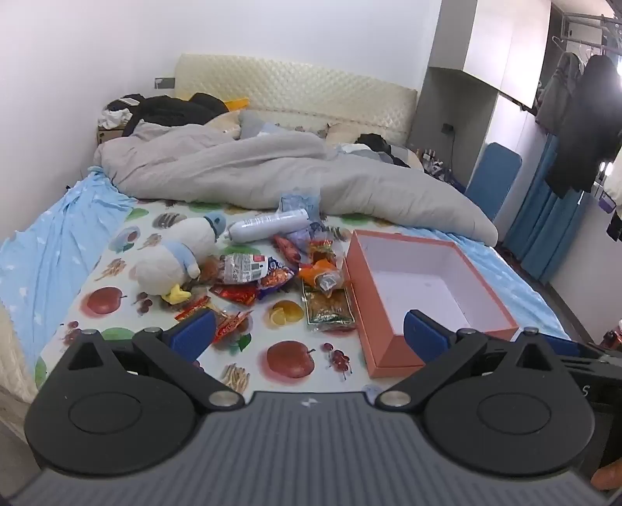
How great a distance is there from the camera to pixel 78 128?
1.258 metres

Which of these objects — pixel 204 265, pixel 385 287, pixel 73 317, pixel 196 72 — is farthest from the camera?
pixel 196 72

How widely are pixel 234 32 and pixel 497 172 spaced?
82.93 inches

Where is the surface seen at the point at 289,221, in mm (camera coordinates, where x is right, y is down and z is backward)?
(-59, -62, -781)

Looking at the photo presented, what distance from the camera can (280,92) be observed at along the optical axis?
1859 mm

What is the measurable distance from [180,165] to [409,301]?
2.645 ft

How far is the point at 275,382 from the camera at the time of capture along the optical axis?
0.438 metres

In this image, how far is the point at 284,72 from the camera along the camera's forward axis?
70.57 inches

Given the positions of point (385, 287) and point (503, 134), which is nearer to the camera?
point (385, 287)

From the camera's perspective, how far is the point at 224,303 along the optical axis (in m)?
0.575

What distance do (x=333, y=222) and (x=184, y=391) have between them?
0.917 metres

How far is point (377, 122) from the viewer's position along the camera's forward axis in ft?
6.684

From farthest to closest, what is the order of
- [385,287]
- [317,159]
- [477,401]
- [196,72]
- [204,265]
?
[196,72]
[317,159]
[385,287]
[204,265]
[477,401]

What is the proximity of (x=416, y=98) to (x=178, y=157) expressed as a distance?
183.5 cm

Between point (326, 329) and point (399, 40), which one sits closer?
point (326, 329)

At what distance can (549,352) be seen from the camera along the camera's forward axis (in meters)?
0.066

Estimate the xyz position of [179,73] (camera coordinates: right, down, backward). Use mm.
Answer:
(-953, -1241, -1687)

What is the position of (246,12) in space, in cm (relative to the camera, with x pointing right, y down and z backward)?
(-46.8, -168.3, -157.0)

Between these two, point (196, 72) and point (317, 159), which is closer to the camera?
point (317, 159)

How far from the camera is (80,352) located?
0.068 metres

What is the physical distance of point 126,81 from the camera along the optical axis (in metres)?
1.671

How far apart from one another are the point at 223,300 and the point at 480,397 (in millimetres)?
578

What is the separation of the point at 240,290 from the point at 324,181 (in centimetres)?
50.8
